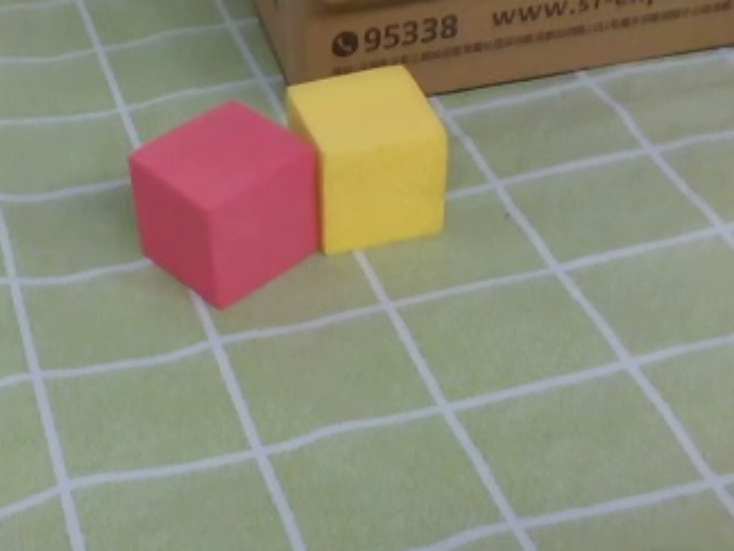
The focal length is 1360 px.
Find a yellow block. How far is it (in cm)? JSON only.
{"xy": [379, 137], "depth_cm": 38.9}
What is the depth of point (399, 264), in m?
0.404
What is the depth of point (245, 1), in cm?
53.3
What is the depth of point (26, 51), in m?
0.517
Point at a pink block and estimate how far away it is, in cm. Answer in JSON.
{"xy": [227, 200], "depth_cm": 37.3}
